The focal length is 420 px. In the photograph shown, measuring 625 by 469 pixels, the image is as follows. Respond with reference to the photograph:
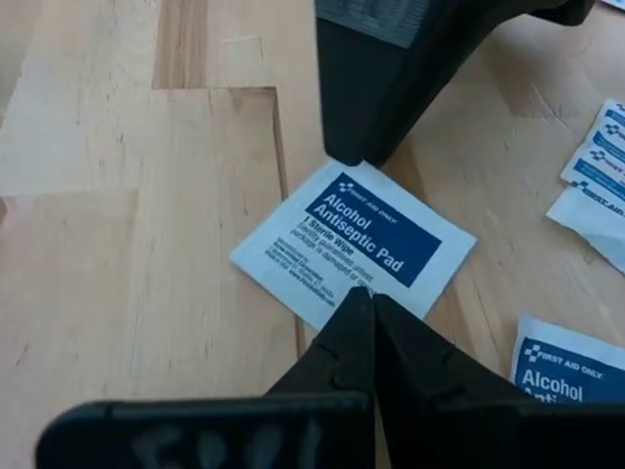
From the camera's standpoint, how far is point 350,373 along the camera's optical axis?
0.065m

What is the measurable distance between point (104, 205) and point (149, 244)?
0.74 inches

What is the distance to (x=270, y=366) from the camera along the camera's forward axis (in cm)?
10.3

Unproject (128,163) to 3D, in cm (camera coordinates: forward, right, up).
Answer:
(12.9, -5.5, 2.1)

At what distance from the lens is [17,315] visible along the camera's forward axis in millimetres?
105

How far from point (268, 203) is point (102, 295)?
4.9cm

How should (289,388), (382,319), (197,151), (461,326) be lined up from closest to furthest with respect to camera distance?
1. (289,388)
2. (382,319)
3. (461,326)
4. (197,151)

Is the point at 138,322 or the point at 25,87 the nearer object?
the point at 138,322

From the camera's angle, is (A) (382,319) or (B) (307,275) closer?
(A) (382,319)

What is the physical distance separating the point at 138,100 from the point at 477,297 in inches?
4.79

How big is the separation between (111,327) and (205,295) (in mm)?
23

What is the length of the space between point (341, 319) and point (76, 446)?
5.7cm

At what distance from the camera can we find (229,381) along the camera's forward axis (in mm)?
101

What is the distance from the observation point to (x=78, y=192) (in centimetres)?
12.3

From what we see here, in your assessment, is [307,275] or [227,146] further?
[227,146]

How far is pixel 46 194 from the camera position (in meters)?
0.123

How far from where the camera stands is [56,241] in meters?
0.116

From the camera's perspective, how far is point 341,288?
11.2cm

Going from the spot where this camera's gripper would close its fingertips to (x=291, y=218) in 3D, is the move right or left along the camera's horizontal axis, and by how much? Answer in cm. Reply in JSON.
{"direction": "left", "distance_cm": 2.2}

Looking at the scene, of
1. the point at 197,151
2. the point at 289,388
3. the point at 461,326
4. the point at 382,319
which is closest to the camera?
the point at 289,388

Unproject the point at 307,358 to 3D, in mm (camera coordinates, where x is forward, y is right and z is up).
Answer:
(71, -1, -21)

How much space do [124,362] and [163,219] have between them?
0.039m

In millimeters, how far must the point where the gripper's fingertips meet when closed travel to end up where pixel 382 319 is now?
20

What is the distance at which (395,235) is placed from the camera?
119mm

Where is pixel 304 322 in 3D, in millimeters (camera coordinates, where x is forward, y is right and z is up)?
(108, -2, -22)

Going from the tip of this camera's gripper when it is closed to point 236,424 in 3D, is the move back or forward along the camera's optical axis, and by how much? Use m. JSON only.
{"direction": "back", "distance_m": 0.073}

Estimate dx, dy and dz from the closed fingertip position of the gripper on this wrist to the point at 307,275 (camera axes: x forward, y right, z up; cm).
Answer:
(0.5, -1.8, 0.9)
